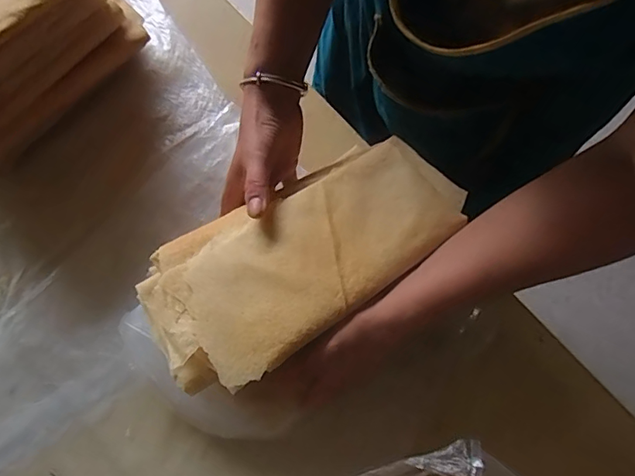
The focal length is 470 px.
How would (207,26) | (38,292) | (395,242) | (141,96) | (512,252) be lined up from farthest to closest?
(207,26)
(141,96)
(38,292)
(395,242)
(512,252)

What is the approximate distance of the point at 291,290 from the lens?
393 mm

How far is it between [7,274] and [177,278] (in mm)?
285

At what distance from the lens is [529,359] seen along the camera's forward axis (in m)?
0.57

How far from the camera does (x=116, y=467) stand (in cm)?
49.8

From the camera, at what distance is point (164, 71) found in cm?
65.2

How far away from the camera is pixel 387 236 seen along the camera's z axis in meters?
0.41

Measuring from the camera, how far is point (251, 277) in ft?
1.32

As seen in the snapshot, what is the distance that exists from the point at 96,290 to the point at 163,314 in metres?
0.20

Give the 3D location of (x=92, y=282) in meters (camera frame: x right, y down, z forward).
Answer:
(-0.274, 0.055, 0.554)

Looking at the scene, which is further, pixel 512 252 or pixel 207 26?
pixel 207 26

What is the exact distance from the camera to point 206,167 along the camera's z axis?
1.993 ft

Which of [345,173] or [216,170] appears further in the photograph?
[216,170]

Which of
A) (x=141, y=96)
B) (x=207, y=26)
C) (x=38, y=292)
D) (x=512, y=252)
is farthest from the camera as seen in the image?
(x=207, y=26)

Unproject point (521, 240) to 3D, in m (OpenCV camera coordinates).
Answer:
(0.151, 0.003, 0.356)

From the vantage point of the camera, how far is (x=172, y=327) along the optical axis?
39.6 centimetres

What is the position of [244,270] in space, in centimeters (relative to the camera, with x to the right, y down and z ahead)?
(-6.4, 3.0, 40.4)

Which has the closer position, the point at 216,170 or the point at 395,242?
the point at 395,242

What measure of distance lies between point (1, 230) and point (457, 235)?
1.737 feet

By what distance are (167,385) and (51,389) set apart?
141 millimetres

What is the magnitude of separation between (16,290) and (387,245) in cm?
44.5

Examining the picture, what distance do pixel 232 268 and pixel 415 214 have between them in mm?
166

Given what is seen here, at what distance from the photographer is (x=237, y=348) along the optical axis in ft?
1.23
